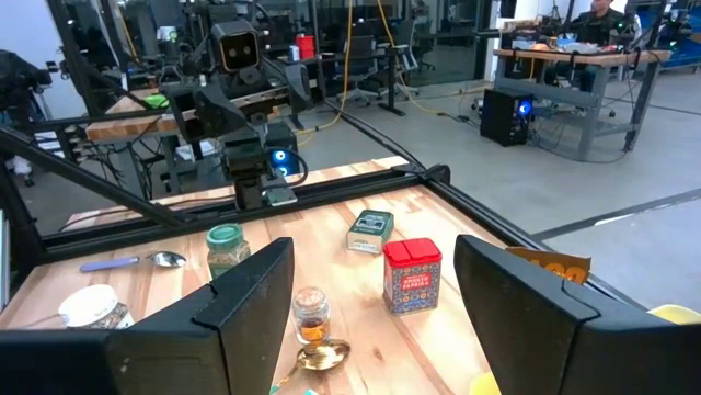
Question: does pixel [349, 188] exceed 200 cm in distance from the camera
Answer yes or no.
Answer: No.

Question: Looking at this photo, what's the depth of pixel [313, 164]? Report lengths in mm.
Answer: 3181

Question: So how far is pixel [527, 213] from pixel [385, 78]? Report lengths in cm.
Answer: 345.2

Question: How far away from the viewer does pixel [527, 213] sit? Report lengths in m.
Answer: 2.316

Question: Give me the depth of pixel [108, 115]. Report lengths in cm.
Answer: 151.7

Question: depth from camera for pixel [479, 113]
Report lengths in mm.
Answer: 4445

